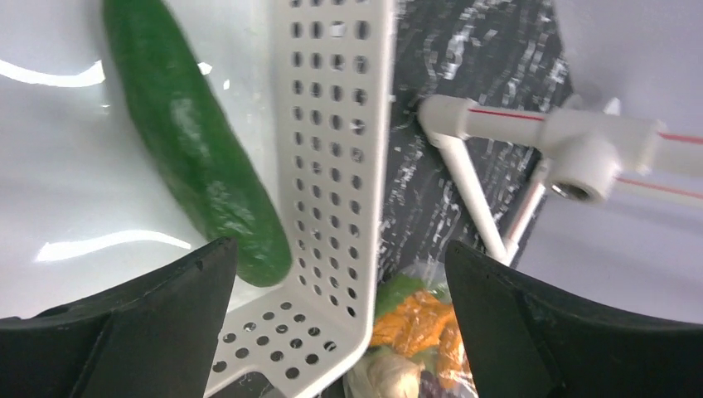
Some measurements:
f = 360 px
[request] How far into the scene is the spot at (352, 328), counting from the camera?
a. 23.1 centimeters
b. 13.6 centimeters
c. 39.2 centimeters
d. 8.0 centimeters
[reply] a
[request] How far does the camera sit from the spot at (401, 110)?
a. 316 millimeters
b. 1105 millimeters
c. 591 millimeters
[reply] a
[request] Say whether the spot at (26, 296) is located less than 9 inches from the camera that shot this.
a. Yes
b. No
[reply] a
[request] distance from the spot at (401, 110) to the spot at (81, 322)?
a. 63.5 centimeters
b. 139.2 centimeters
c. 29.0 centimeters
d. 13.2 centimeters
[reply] c
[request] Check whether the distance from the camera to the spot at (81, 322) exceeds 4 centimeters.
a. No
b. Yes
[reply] b
